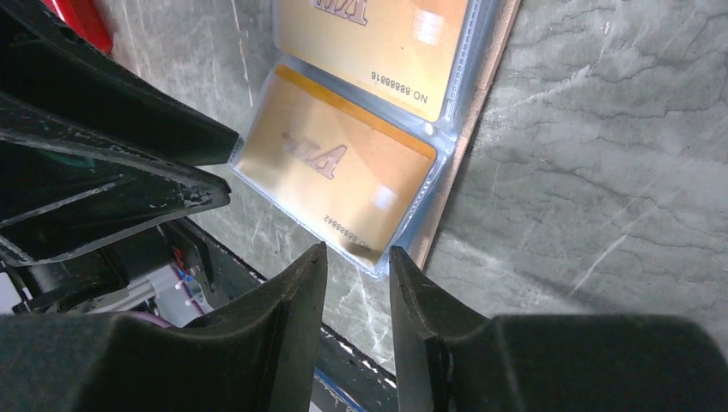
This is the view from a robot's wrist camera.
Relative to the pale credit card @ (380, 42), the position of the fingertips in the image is lower.
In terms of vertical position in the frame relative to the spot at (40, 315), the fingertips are further up.
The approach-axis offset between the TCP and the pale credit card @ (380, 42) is 1.5 inches.
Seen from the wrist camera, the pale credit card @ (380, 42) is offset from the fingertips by 0.4 inches to the right.
